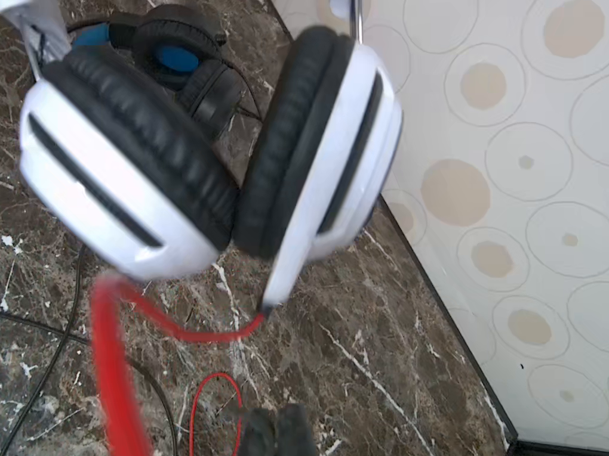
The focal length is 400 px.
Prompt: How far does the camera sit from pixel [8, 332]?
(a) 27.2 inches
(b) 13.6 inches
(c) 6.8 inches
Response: b

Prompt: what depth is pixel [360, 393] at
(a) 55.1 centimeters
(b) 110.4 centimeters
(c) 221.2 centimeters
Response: a

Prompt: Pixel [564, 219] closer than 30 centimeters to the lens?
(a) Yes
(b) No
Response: b

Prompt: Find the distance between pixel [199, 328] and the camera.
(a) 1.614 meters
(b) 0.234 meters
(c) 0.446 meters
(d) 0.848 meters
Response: c

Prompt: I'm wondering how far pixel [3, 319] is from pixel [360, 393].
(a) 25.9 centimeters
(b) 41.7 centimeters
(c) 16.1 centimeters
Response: b

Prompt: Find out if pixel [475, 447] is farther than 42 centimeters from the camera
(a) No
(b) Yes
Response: b

